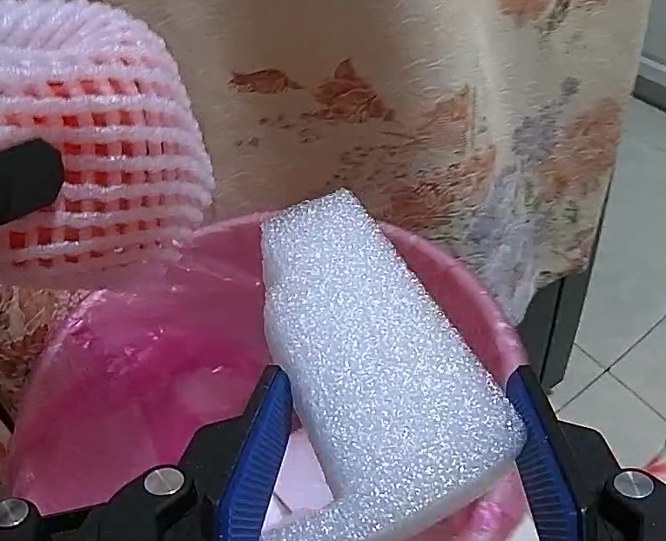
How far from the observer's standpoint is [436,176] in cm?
34.7

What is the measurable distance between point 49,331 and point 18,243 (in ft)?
0.53

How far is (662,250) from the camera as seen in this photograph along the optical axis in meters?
1.13

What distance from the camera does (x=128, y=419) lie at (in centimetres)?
29.1

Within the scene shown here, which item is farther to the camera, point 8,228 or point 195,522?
point 8,228

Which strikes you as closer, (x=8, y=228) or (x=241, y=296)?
(x=8, y=228)

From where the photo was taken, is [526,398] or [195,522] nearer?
[195,522]

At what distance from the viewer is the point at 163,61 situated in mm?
152

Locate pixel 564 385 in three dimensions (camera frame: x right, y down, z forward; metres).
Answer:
(0.436, 0.225, 0.941)

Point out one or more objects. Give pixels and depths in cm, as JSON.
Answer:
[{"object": "white foam block", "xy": [383, 396], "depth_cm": 10.6}, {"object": "bin", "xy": [116, 371], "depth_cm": 28.5}]

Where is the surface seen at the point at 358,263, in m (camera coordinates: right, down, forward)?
(0.006, -0.002, 0.127)

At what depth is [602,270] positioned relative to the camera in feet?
3.69

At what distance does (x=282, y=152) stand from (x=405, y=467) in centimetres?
26.9

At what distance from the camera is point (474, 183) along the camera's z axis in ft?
1.23

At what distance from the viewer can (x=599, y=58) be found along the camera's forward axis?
41.7 centimetres

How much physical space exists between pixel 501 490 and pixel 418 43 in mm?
235

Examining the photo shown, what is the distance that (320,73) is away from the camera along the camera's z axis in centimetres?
29.9

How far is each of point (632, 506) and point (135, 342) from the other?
28.6 cm
